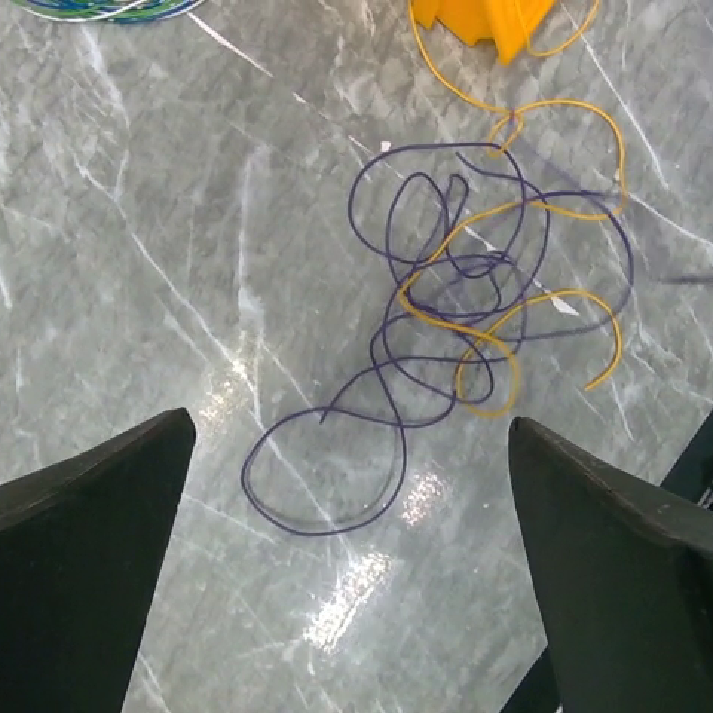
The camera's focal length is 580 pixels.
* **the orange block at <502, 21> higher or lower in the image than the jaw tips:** higher
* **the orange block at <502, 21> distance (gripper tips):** 25 cm
